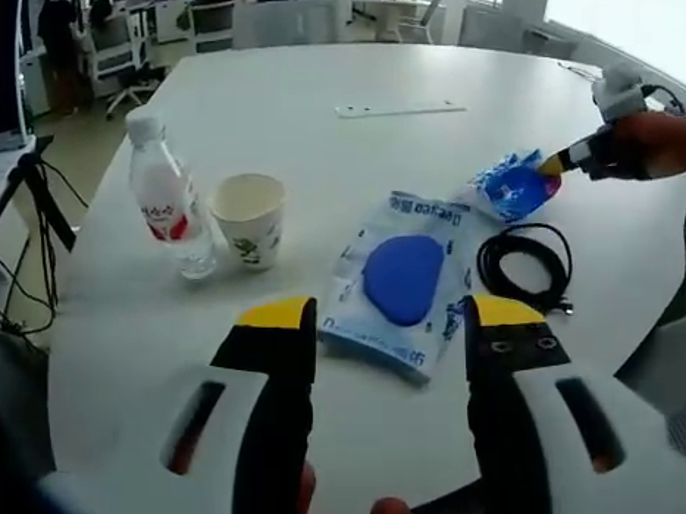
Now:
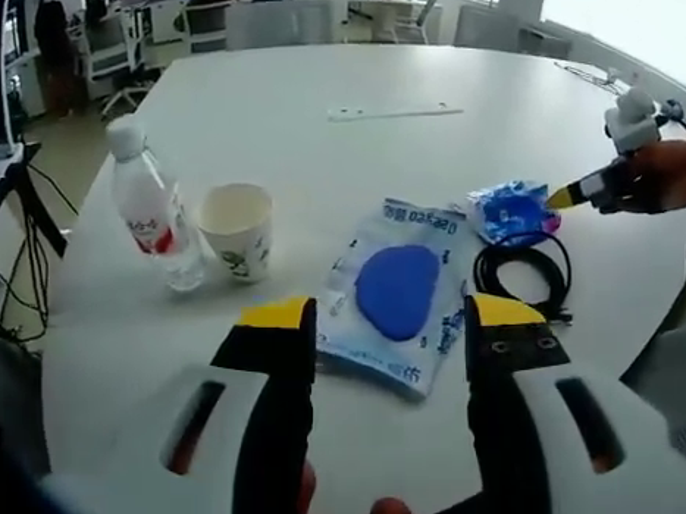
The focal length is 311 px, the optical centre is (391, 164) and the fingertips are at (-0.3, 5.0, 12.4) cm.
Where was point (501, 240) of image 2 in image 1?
[504, 230]
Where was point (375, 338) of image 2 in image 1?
[381, 323]
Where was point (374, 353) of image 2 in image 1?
[380, 336]
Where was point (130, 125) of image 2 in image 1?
[147, 115]
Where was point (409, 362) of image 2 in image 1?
[414, 346]
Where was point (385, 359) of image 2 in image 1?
[391, 343]
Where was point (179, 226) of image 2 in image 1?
[194, 214]
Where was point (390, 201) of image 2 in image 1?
[396, 194]
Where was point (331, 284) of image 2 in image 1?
[339, 271]
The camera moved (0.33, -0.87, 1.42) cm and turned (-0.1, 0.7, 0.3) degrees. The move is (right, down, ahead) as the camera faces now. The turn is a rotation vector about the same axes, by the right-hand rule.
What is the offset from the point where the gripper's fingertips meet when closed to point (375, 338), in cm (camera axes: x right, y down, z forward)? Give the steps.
In image 1: (381, 323)
Lens distortion: too large to triangulate
Depth by eye ≈ 23.2 cm
Right of the camera ≈ -1.4 cm
Down from the camera ≈ 14.6 cm
Offset = (right, down, depth) − fingertips = (-1.4, 14.6, 23.2) − (-0.3, 5.0, 12.4) = (-1.1, 9.6, 10.8) cm
If I closed now, would that point be between the fingertips? no
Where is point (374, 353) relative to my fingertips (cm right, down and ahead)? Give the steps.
In image 1: (380, 336)
Lens distortion: too large to triangulate
Depth by eye ≈ 21.6 cm
Right of the camera ≈ -1.4 cm
Down from the camera ≈ 15.1 cm
Offset = (right, down, depth) − fingertips = (-1.4, 15.1, 21.6) − (-0.3, 5.0, 12.4) = (-1.1, 10.1, 9.2) cm
If I closed now, would that point be between the fingertips? no
